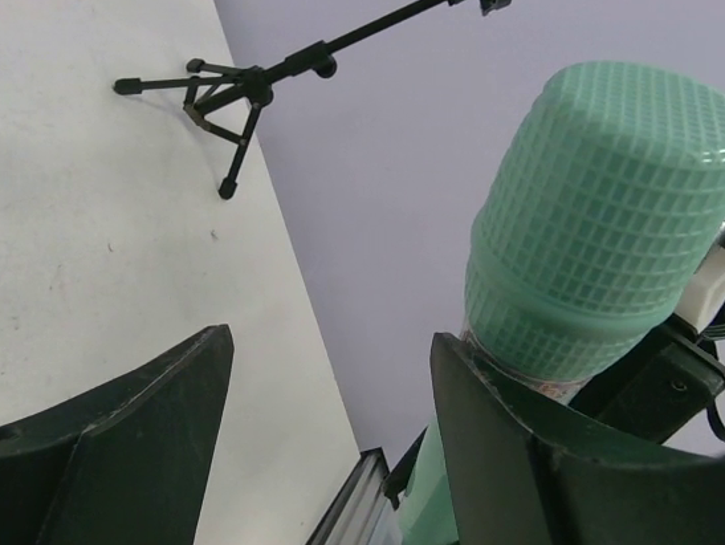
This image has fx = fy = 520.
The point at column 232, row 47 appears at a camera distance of 72.3 cm.
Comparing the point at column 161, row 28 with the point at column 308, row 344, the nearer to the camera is the point at column 161, row 28.
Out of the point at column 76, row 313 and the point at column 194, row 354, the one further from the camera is the point at column 76, row 313.
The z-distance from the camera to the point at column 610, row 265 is 9.5 cm.
